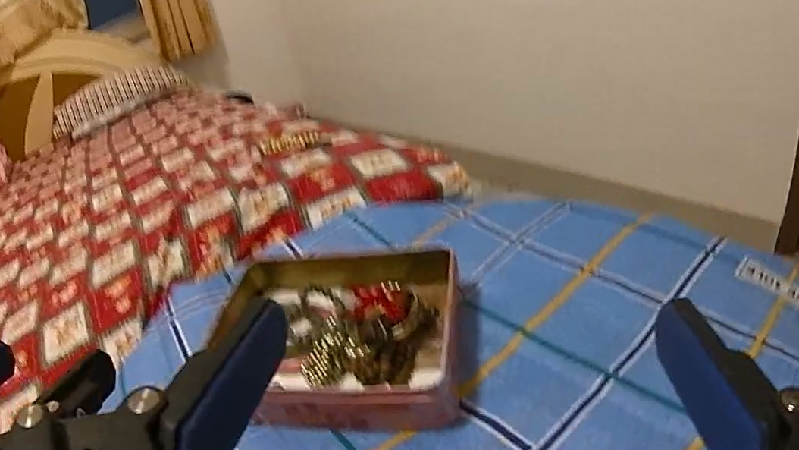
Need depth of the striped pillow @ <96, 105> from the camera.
143.1 cm
